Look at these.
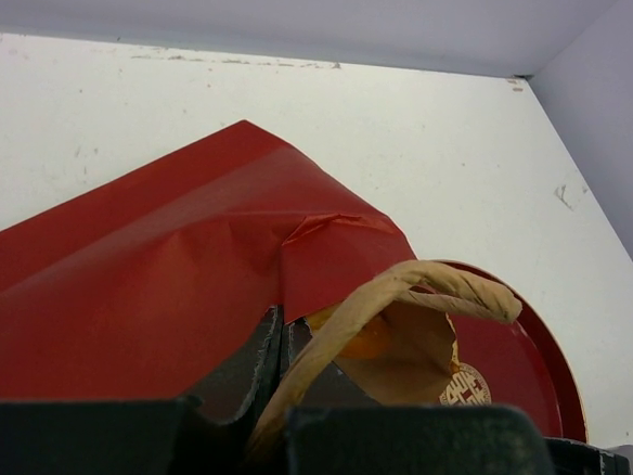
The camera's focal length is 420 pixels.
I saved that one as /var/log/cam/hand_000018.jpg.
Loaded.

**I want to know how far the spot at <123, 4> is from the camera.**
48.7 centimetres.

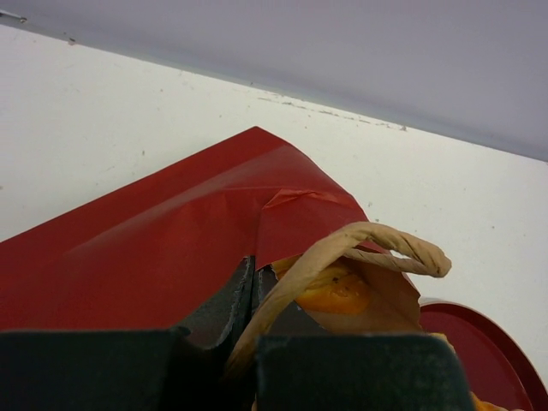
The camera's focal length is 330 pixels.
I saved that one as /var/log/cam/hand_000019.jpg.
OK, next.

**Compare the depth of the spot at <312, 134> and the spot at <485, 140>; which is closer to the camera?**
The spot at <312, 134>.

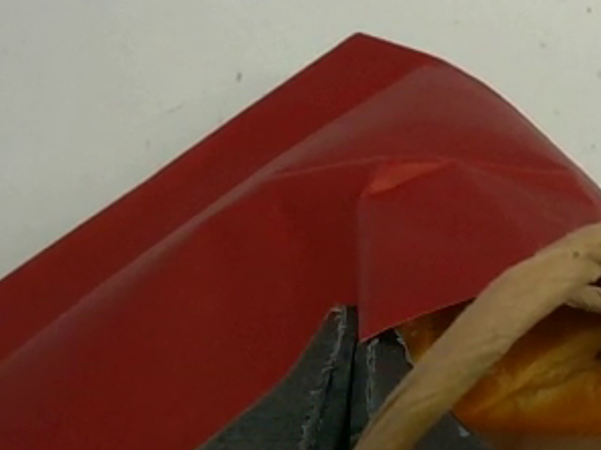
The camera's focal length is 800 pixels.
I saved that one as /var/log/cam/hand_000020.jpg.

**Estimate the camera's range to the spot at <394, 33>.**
52.5 centimetres.

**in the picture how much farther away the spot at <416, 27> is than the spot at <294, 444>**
43.7 centimetres.

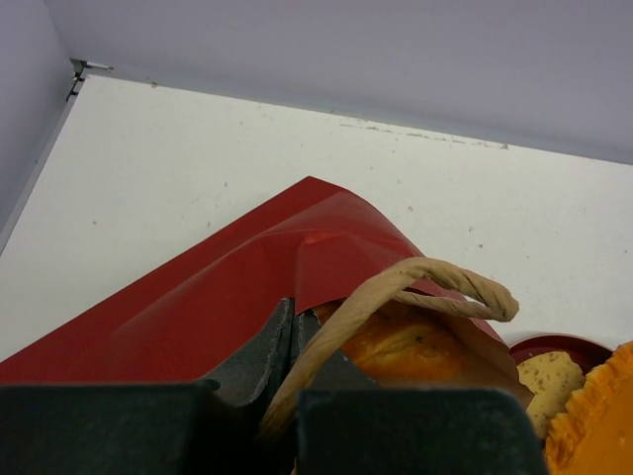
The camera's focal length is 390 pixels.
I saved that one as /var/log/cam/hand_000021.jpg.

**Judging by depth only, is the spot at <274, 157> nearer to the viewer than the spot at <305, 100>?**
Yes.

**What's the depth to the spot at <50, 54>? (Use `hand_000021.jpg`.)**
51.8 centimetres.

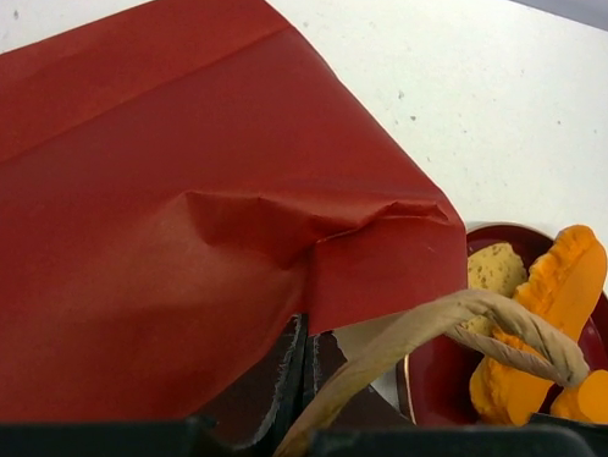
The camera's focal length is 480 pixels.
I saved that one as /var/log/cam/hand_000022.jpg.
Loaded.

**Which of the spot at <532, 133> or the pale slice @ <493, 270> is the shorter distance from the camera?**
The pale slice @ <493, 270>.

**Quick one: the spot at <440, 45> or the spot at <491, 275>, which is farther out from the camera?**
The spot at <440, 45>.

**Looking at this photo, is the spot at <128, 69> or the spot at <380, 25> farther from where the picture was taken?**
The spot at <380, 25>.

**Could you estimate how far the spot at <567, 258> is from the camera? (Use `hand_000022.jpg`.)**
42.1 centimetres.

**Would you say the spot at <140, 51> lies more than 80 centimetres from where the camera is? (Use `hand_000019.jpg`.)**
No.

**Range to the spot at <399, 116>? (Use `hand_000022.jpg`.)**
49.0 centimetres.

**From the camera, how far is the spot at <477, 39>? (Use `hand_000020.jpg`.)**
52.8 centimetres.

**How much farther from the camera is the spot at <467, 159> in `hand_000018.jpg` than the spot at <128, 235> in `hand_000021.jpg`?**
20.9 centimetres.

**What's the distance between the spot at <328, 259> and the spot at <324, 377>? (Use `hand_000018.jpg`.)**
8.1 centimetres.

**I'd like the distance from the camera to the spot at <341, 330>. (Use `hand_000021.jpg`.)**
9.3 centimetres.

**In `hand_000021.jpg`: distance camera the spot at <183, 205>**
47.4 centimetres.

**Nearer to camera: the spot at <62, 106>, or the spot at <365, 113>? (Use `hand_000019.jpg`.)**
The spot at <62, 106>.

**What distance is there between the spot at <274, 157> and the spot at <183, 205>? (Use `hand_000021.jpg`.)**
14.1 centimetres.

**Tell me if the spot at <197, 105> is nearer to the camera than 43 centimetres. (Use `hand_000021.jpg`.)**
No.

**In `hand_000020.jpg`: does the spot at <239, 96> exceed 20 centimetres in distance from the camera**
Yes.

